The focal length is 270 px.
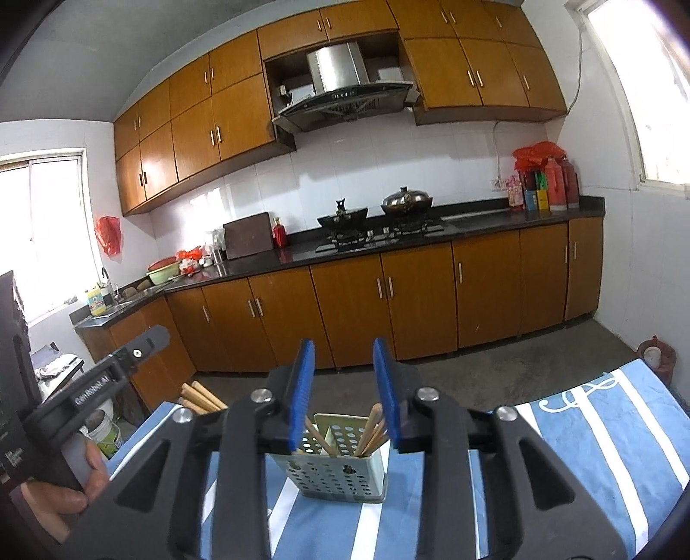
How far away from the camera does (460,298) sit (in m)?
1.343

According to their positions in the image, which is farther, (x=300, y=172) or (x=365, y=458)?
(x=300, y=172)

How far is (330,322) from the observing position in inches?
58.23

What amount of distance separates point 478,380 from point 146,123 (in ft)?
9.676

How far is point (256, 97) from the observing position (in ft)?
4.271

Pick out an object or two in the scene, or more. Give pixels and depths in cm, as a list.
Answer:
- kitchen counter [387,245]: 130.7 cm

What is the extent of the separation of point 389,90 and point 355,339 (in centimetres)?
143.6

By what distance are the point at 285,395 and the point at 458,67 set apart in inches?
71.73

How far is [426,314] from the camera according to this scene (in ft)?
4.591

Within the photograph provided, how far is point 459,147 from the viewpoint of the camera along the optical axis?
5.188ft

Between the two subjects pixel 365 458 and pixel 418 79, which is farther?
pixel 418 79

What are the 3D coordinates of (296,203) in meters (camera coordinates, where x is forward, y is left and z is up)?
(1.856, 0.343, 0.567)

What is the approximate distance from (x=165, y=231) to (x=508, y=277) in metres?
2.774

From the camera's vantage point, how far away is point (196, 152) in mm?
1456

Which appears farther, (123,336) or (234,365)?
(234,365)

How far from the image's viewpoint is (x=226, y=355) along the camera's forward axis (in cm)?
167.0

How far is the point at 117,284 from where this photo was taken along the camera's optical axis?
1606mm

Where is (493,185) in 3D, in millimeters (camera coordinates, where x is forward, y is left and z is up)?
(1620, -1086, 692)
